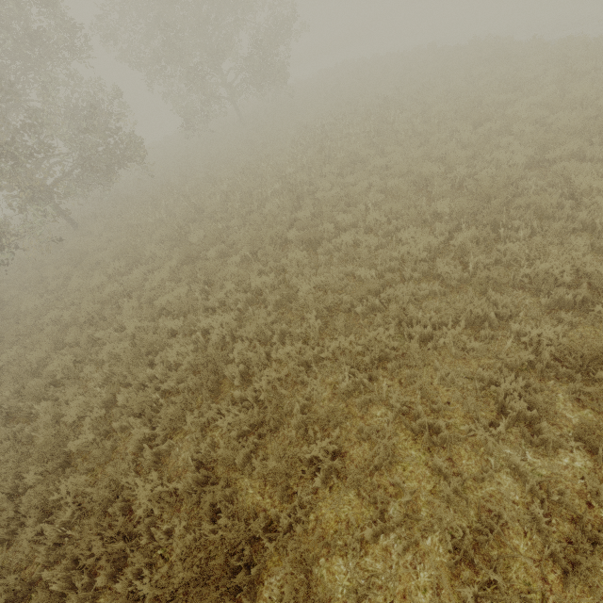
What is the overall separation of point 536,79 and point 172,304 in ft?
48.3

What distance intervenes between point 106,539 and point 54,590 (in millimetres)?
965

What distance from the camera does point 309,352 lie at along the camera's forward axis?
532cm

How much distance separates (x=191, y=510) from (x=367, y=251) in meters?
6.05

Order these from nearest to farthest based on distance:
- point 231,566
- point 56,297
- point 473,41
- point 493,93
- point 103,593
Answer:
point 231,566 < point 103,593 < point 493,93 < point 56,297 < point 473,41

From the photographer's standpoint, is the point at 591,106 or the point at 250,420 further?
the point at 591,106

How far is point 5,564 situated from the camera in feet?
14.6

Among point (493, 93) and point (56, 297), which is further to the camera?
point (56, 297)

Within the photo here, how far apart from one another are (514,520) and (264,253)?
7.38 metres

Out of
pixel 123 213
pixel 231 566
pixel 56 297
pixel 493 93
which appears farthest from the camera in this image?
pixel 123 213

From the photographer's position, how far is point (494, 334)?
187 inches

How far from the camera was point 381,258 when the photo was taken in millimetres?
6797

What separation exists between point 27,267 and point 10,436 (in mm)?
10881

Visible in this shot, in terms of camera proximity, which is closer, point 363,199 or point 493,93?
point 363,199

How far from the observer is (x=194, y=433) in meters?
5.18

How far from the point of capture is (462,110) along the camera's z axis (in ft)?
36.1

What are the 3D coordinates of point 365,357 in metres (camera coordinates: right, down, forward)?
(1.05, 0.93, 4.99)

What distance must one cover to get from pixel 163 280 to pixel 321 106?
1505cm

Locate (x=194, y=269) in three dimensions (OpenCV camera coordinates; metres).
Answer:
(-3.14, -0.93, 8.85)

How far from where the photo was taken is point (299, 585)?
326 cm

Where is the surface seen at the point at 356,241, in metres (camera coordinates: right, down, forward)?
(1.39, -1.51, 7.59)

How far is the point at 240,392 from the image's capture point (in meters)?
5.34

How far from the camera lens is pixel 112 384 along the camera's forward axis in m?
7.03
